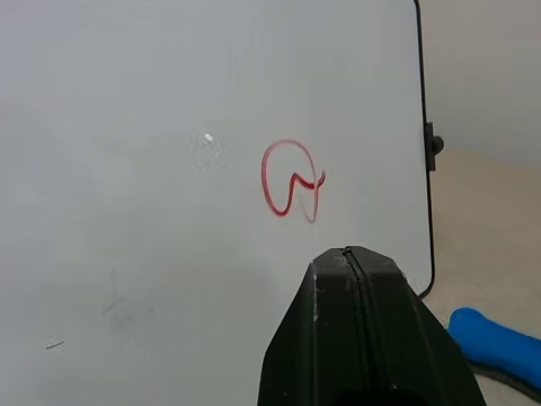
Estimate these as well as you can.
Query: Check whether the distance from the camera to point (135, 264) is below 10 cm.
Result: no
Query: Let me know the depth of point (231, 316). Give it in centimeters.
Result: 19.3 cm
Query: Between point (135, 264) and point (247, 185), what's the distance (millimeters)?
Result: 60 mm
